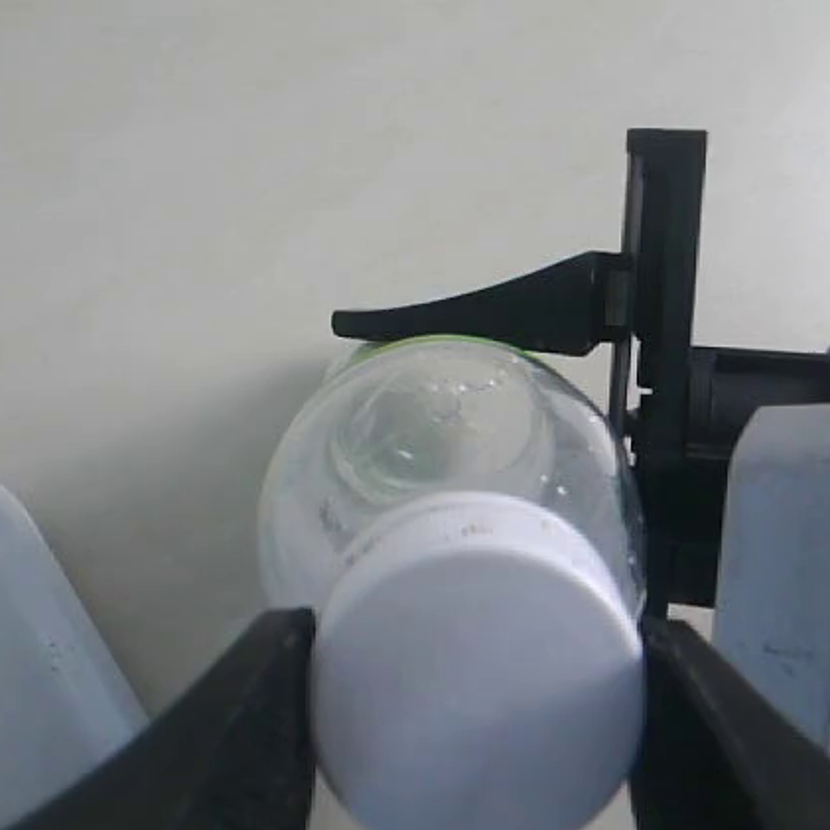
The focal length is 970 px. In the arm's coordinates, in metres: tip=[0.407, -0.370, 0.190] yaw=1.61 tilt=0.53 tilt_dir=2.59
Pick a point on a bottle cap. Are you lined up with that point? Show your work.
Bottle cap: pixel (478, 681)
Spot straight below the gripper: (279, 573)
Offset right in the image ≈ -0.007 m, ignoring height (the point only appears right of the landing spot because of the viewpoint)
Offset up in the image ≈ 0.004 m
Image right, in the arm's axes = (cos(yaw), sin(yaw)) = (cos(1.61), sin(1.61)) = (-0.039, 0.999)
Image up, in the arm's axes = (-sin(yaw), cos(yaw)) = (-0.999, -0.039)
Move = offset right * image right + offset up * image up = -0.007 * (-0.039, 0.999) + 0.004 * (-0.999, -0.039) = (-0.004, -0.007) m
New position = tip + move = (0.407, -0.370) + (-0.004, -0.007) = (0.403, -0.377) m
Length of the move = sqrt((-0.004)^2 + (-0.007)^2) = 0.008 m
Lined up (within 0.02 m)? 0.008 < 0.02, so yes
